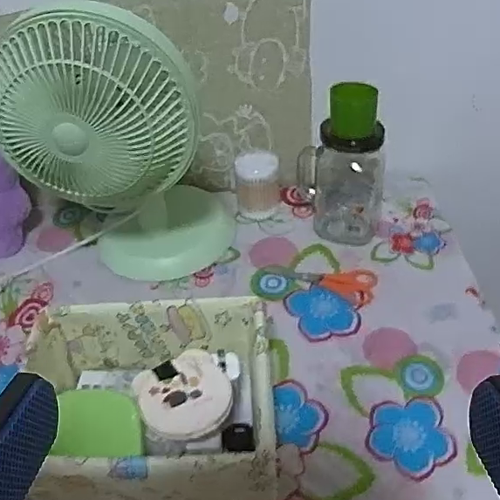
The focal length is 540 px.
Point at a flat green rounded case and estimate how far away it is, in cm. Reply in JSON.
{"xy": [98, 426], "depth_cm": 38.4}
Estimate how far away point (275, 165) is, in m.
0.670
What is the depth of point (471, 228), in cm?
85.0
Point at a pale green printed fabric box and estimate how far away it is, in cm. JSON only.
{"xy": [160, 476], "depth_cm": 33.8}
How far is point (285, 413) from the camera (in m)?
0.473
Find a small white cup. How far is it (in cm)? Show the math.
Pixel: (255, 184)
Edges: (255, 151), (257, 216)
Apparent size = √((257 − 255)² + (216 − 151)²) = 65 px
Real size ≈ 8.5 cm
Depth = focal length × real size / apparent size = 540 × 8.5 / 65 = 70.6 cm
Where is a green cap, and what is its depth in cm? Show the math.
Pixel: (353, 109)
Edges: (352, 140), (354, 82)
Apparent size = √((354 − 352)² + (140 − 82)²) = 58 px
Real size ≈ 6.3 cm
Depth = focal length × real size / apparent size = 540 × 6.3 / 58 = 58.7 cm
